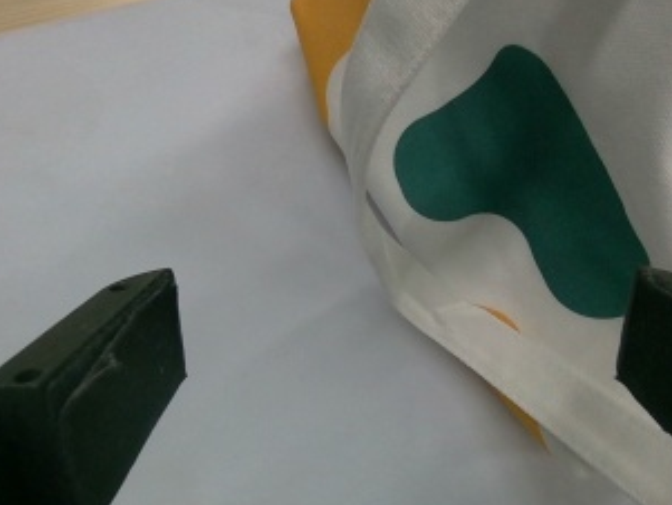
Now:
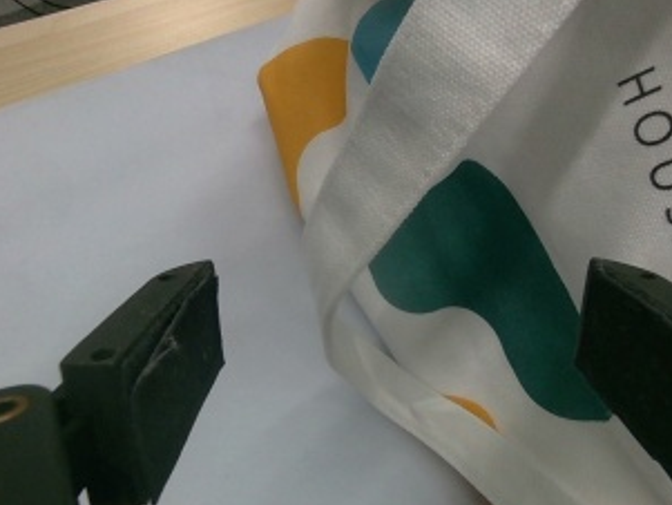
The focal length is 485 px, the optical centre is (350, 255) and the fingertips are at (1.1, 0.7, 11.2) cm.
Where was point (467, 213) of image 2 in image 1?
[501, 110]
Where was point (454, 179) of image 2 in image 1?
[490, 75]
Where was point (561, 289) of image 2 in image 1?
[599, 169]
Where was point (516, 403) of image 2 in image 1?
[543, 306]
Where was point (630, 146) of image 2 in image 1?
out of view
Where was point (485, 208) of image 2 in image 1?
[519, 98]
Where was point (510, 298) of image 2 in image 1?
[541, 193]
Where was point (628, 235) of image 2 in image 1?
out of view
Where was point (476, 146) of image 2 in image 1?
[513, 26]
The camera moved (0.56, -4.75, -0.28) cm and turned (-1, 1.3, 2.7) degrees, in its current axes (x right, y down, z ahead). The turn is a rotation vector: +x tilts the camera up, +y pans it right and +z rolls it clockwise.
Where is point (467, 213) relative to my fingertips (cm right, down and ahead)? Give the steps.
In image 1: (501, 110)
Lens distortion: small
Without the rotation = (501, 110) rotated by (1, -1.3, -2.7) degrees = (483, 95)
Disparity in y = 95 - 213 = -118 px
Pixels from centre = 95 - 255 = -160 px
Depth = (focal length · move down - pixels from centre · move ahead) / disparity = (485 · (-4.75) - (-160) · (-0.28)) / (-118) = (-2303.75 - 44.8) / (-118) = -2348.55 / (-118) = 19.9 cm
Right of the camera = (x - centre x) · depth / focal length = (467 - 350) · 19.9 / 485 = 4.8 cm
Down from the camera = (y - centre y) · depth / focal length = (213 - 255) · 19.9 / 485 = -1.7 cm
From the fingertips = (right, down, depth) - fingertips = (4.8, -1.7, 19.9) - (1.1, 0.7, 11.2) = (3.7, -2.4, 8.7) cm
Would closing now pinch that exact spot? no
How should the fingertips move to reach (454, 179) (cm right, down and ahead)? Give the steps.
In image 1: (490, 75)
Lens distortion: small
Without the rotation = (490, 75) rotated by (1, -1.3, -2.7) degrees = (470, 60)
Disparity in y = 60 - 179 = -119 px
Pixels from centre = 60 - 255 = -195 px
Depth = (focal length · move down - pixels from centre · move ahead) / disparity = (485 · (-4.75) - (-195) · (-0.28)) / (-119) = (-2303.75 - 54.6) / (-119) = -2358.35 / (-119) = 19.8 cm
Right of the camera = (x - centre x) · depth / focal length = (454 - 350) · 19.8 / 485 = 4.2 cm
Down from the camera = (y - centre y) · depth / focal length = (179 - 255) · 19.8 / 485 = -3.1 cm
From the fingertips = (right, down, depth) - fingertips = (4.2, -3.1, 19.8) - (1.1, 0.7, 11.2) = (3.1, -3.8, 8.6) cm
Would closing now pinch that exact spot? no
